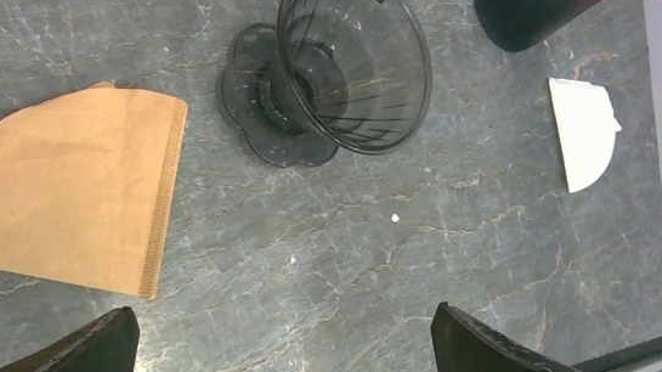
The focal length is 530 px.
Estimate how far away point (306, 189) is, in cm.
35.4
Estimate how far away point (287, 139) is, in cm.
34.0
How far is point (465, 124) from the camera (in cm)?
44.8
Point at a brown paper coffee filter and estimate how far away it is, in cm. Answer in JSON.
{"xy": [45, 206], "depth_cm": 26.0}
